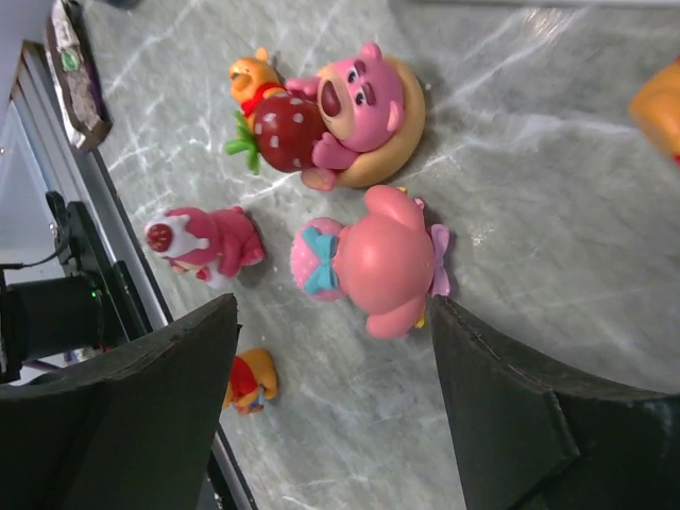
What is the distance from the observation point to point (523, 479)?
7.1 centimetres

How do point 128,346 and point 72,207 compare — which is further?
point 72,207

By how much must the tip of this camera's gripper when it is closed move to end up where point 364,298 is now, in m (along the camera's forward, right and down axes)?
(0.008, 0.012, -0.001)

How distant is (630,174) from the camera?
0.133m

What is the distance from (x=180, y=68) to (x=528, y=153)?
23.5cm

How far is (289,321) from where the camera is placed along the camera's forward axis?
0.235m

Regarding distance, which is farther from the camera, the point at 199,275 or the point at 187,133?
the point at 187,133

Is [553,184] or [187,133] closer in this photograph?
[553,184]

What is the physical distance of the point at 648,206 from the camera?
5.16 inches

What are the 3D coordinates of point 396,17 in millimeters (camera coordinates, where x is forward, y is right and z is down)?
(178, 21, -101)

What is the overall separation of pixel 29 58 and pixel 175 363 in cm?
50.5

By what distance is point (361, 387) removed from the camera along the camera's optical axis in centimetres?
20.8

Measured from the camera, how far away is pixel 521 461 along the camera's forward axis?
2.77 inches

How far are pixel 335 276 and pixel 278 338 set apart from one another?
0.090 meters

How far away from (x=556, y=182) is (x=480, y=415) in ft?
0.306

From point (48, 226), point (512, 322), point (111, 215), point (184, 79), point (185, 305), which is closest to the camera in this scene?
point (512, 322)

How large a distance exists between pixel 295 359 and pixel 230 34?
0.193 metres

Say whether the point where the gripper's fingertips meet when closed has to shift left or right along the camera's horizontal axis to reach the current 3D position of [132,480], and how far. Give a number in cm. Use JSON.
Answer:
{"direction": "left", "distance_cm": 3.6}

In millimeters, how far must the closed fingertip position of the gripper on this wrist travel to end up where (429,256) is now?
41

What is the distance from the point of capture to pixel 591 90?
13.8cm

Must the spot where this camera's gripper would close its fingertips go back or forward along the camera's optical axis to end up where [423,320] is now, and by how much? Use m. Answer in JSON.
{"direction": "forward", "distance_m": 0.028}

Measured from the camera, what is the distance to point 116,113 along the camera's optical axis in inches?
13.22

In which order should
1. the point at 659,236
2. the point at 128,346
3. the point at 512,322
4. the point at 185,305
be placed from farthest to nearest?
the point at 185,305
the point at 512,322
the point at 659,236
the point at 128,346

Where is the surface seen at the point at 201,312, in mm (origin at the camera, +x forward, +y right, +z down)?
(123, -43, 18)

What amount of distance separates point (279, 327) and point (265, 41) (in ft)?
0.522

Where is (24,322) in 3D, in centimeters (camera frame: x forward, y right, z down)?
(30.5, -23.9, 5.2)

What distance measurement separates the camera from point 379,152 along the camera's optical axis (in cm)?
16.7
